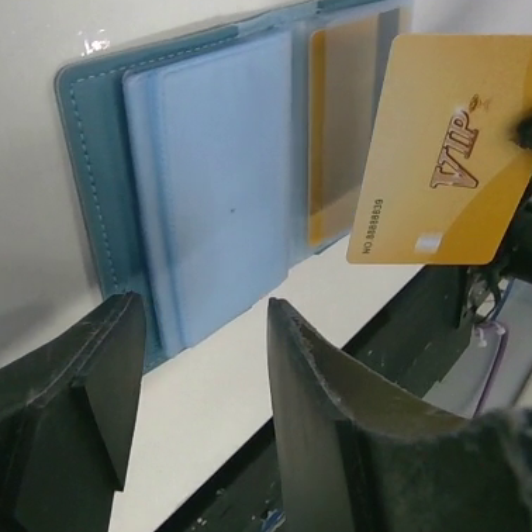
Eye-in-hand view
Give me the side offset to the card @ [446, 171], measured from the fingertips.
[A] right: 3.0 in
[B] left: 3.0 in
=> [A]
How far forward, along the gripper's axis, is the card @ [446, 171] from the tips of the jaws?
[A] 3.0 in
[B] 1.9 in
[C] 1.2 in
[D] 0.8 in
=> [B]
